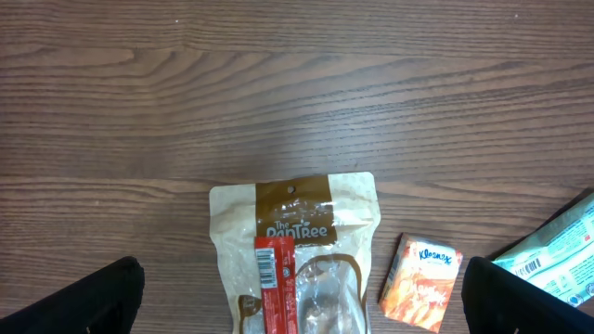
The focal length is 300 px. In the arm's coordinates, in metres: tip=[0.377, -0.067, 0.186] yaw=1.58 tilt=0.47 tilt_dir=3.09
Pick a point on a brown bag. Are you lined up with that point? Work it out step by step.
Brown bag: pixel (296, 213)
Spot straight below the gripper: (290, 208)
Error right in the image ≈ 0.006 m
Error up in the image ≈ -0.005 m
Image right, in the arm's axes = (cos(yaw), sin(yaw)) = (cos(1.58), sin(1.58)) = (-0.009, 1.000)
Image up, in the arm's axes = (-sin(yaw), cos(yaw)) = (-1.000, -0.009)
Move = error right × image right + error up × image up = 0.006 × (-0.009, 1.000) + (-0.005) × (-1.000, -0.009) = (0.005, 0.006) m
New position = tip + move = (0.377, -0.067) + (0.005, 0.006) = (0.382, -0.061) m
Length of the move = √(0.005² + 0.006²) = 0.008 m
Lined up (within 0.02 m)? 0.008 < 0.02, so yes
